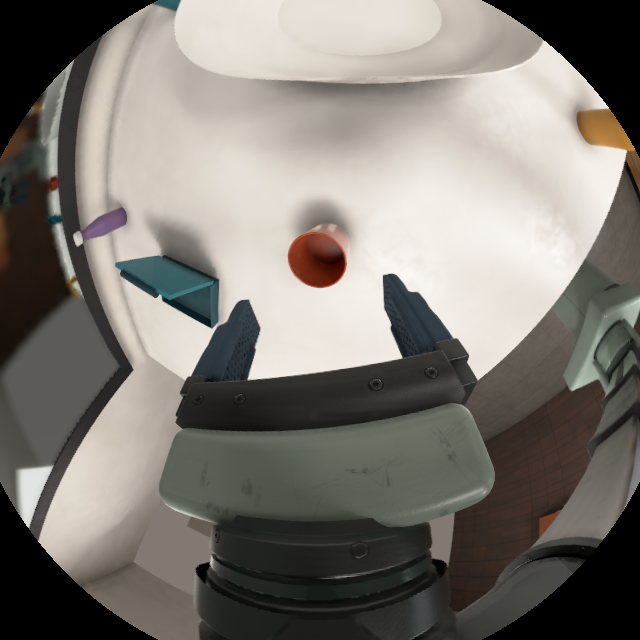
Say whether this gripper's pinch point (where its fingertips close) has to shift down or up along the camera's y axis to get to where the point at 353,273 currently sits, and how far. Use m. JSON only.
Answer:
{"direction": "up", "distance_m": 0.062}

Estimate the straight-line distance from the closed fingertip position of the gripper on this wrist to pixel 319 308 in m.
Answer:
0.245

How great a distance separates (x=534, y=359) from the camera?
1224mm

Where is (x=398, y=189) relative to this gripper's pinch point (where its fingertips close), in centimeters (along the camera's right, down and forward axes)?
(10.8, -16.4, 8.9)

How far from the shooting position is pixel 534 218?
186mm

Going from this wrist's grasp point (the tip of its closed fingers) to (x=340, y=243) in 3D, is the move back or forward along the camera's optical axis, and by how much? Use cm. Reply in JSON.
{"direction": "forward", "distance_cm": 9.1}

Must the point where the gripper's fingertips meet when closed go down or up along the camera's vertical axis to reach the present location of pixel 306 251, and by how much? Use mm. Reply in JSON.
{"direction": "up", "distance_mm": 91}

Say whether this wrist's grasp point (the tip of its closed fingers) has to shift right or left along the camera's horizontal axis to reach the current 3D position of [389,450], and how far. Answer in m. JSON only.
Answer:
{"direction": "right", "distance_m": 0.018}

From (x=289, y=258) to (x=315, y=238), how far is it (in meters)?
0.068

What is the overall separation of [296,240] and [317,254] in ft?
0.255

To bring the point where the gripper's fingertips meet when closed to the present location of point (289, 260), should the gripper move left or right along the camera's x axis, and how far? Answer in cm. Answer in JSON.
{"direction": "left", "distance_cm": 3.7}

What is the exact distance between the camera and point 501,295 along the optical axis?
0.917 ft

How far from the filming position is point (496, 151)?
15.7 cm

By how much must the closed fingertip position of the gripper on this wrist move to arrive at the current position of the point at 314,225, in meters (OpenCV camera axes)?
(-0.006, -0.131, 0.152)

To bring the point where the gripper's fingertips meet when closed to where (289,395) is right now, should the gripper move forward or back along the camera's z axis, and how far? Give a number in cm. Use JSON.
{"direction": "back", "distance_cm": 9.1}

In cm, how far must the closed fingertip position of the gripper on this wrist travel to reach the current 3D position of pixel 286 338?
32.8

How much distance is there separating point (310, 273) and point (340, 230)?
0.075 meters

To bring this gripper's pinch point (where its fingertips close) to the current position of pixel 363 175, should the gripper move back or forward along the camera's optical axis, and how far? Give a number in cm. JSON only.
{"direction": "forward", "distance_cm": 9.0}

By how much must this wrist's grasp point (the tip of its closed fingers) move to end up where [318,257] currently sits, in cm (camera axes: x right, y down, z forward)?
(0.0, -8.5, 17.4)

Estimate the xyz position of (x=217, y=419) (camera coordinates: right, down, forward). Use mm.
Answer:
(-32, 31, 58)
